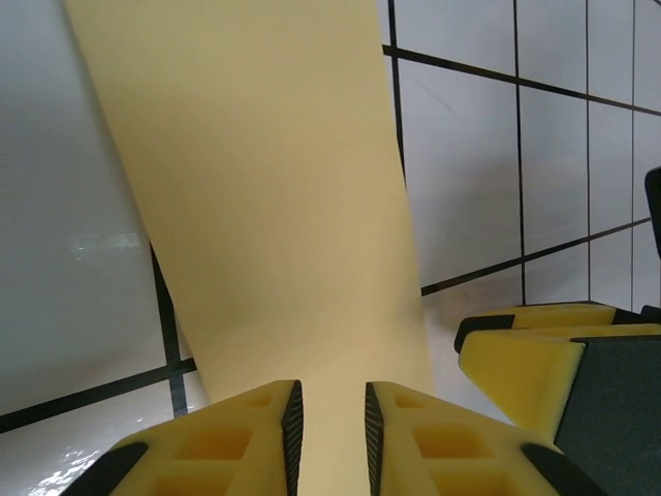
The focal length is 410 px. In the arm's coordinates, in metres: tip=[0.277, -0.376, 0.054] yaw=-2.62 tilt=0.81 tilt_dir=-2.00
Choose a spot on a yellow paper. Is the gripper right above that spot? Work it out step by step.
Yellow paper: pixel (246, 107)
Going straight down, the gripper lands at: (243, 357)
Error right in the picture: about 0.000 m
Error up in the picture: about 0.076 m
Picture right, in the arm's axes = (cos(yaw), sin(yaw)) = (cos(-2.62), sin(-2.62)) = (-0.867, -0.498)
Picture up, in the arm's axes = (-sin(yaw), cos(yaw)) = (0.498, -0.867)
Move = error right * picture right + error up * picture up = 0.000 * (-0.867, -0.498) + 0.076 * (0.498, -0.867) = (0.038, -0.066) m
New position = tip + move = (0.277, -0.376) + (0.038, -0.066) = (0.315, -0.442) m
Length of the move = sqrt(0.038^2 + (-0.066)^2) = 0.076 m
Lined up (within 0.02 m)? 0.076 >= 0.02, so no
